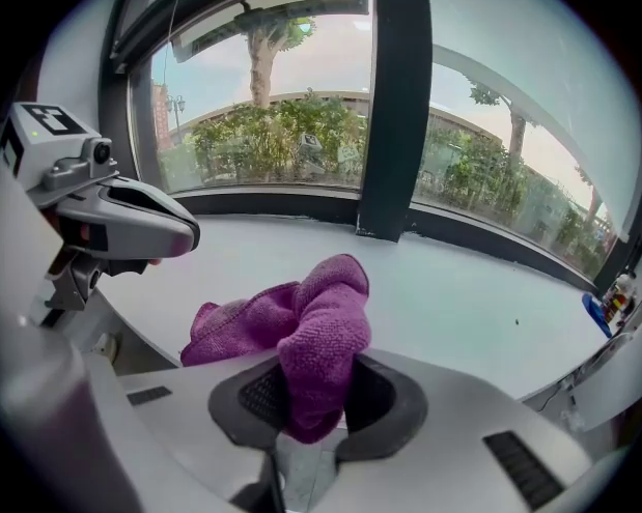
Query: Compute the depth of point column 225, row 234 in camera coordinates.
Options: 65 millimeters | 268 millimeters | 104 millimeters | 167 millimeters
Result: 268 millimeters
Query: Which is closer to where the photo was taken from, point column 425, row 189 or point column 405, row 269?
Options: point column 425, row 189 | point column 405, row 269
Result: point column 405, row 269
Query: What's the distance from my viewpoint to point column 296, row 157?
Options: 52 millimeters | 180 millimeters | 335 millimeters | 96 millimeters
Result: 335 millimeters
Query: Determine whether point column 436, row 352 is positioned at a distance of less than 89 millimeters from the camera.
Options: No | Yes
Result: No
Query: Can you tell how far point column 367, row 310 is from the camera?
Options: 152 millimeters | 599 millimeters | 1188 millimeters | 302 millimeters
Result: 152 millimeters
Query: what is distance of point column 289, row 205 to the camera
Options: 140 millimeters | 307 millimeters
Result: 307 millimeters
